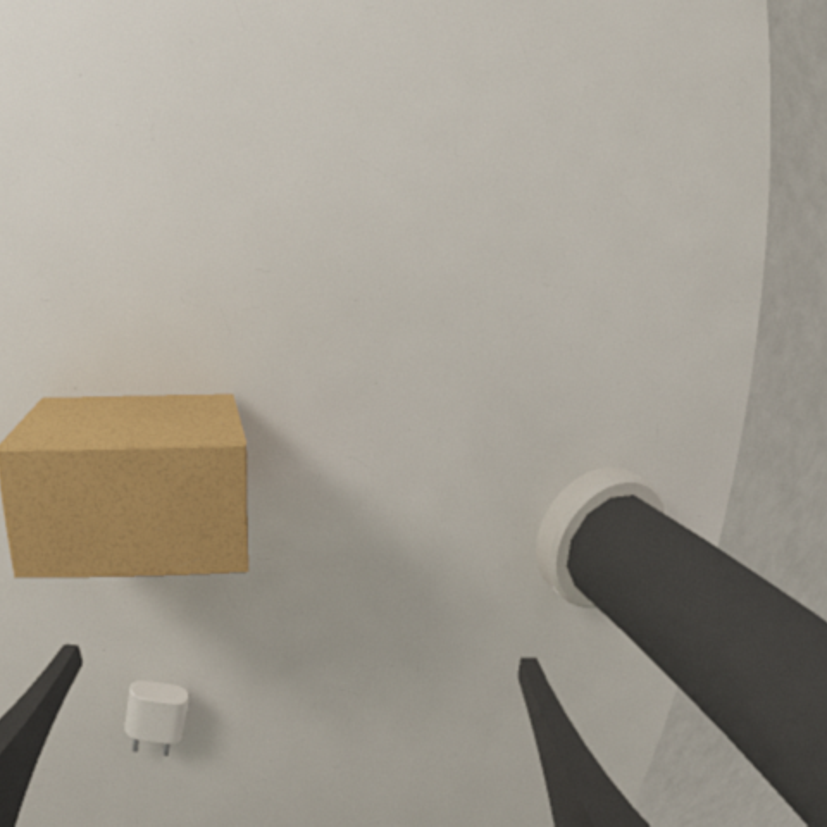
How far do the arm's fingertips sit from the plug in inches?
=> about 9.6 in
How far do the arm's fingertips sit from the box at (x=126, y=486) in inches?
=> about 4.7 in
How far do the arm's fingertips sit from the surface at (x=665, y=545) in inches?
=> about 9.4 in
